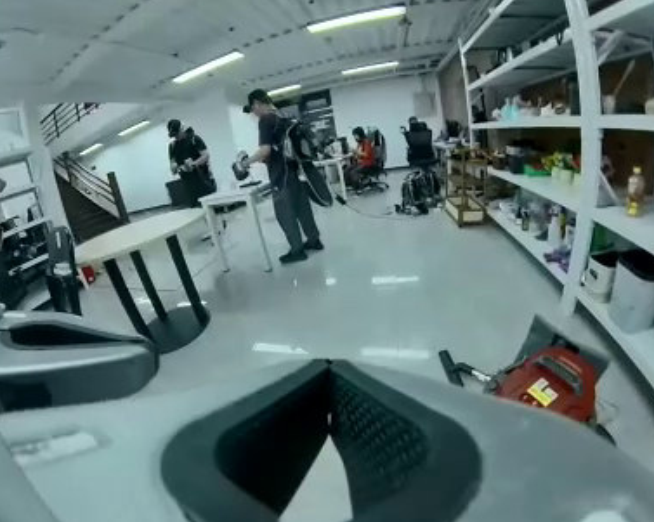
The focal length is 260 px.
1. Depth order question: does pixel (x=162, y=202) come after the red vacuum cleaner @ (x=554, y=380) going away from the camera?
Yes.
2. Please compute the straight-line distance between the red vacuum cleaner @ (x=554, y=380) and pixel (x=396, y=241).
2.01 metres.
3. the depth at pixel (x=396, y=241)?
2.43 metres.
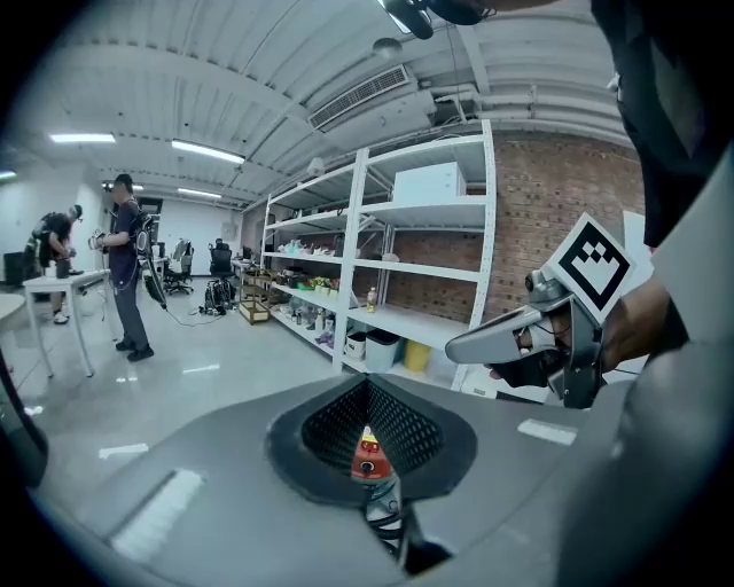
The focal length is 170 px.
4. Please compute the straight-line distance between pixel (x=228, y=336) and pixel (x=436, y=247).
2.46 metres.
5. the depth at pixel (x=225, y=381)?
1.02 metres.
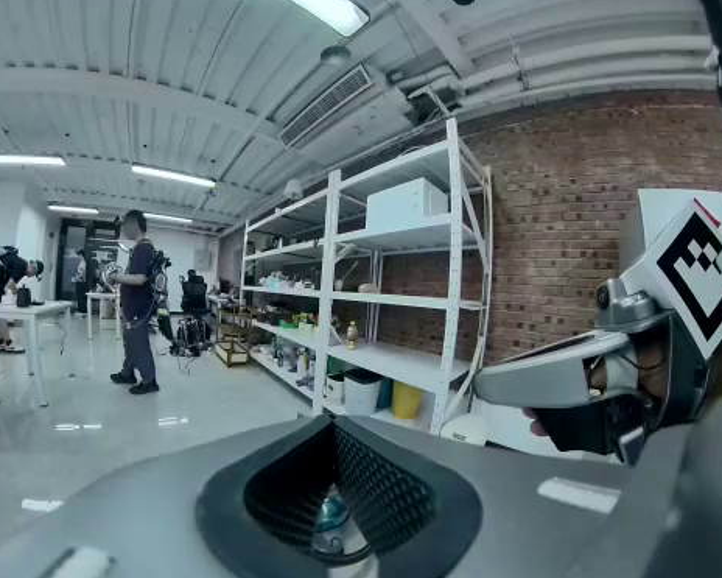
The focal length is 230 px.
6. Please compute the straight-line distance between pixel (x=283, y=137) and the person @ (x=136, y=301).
2.16 metres.
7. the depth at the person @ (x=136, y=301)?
1.38 metres.
